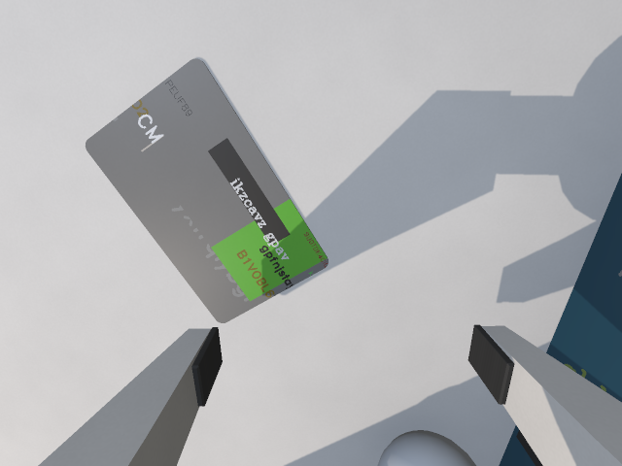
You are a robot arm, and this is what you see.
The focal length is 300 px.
The distance from the camera to the card at x=207, y=193 is 112 mm.
Comparing the surface at x=249, y=444 and the surface at x=344, y=160, the smaller distance from the camera belongs to the surface at x=344, y=160.
The distance from the camera to the surface at x=313, y=372 is 131 mm.
From the lens, the surface at x=213, y=235 is about 116 mm away.
The distance from the camera to the surface at x=599, y=39 comes out to 94 mm.
In the depth comparison of the surface at x=326, y=25 and the surface at x=244, y=350, the closer one is the surface at x=326, y=25.
The surface at x=313, y=372 and the card at x=207, y=193 sit about 87 mm from each other.
